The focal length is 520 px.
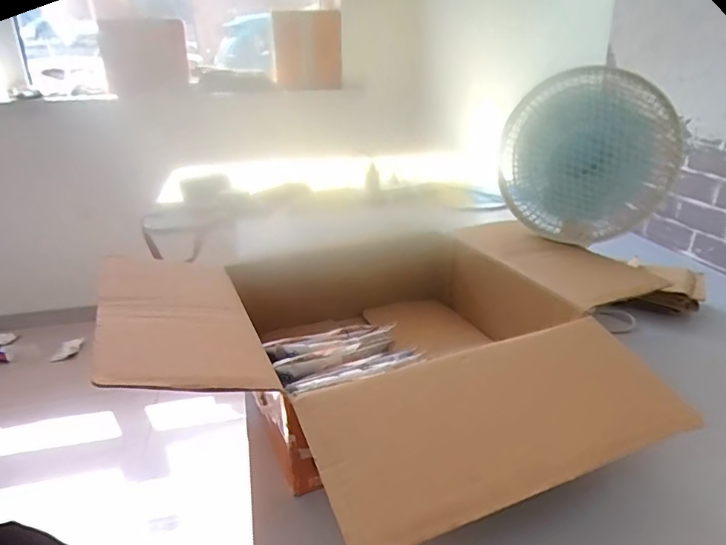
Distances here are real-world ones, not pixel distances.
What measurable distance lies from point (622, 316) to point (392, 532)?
50.2 centimetres

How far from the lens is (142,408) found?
1771 millimetres

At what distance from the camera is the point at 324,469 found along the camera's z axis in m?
0.350

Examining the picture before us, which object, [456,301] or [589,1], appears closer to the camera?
[456,301]

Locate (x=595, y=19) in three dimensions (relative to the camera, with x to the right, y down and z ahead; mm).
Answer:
(799, -868, 1785)

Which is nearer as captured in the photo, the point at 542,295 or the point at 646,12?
the point at 542,295

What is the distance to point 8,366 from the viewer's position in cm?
220.8

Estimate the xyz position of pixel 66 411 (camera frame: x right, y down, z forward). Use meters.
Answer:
(-0.998, 0.468, 1.749)

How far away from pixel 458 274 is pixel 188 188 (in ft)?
3.685

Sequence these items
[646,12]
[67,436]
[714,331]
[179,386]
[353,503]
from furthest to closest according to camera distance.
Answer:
[67,436] → [646,12] → [714,331] → [179,386] → [353,503]

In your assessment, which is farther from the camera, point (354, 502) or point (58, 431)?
point (58, 431)

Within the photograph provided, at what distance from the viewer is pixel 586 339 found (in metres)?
0.455

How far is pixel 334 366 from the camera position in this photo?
0.477 m

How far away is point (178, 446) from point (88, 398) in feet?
1.326

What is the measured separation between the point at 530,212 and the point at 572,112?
14.0cm

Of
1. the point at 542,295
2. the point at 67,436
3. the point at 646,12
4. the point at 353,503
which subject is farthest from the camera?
the point at 67,436

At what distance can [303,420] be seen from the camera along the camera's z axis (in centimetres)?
38.4

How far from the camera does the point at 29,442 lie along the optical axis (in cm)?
172.2

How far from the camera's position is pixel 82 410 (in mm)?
1773

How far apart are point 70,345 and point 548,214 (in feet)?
7.153

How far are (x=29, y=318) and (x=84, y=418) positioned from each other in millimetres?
1021

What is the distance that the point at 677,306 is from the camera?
71.8 cm

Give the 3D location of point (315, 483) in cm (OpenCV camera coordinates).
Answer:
(-4.1, 18.1, 44.6)
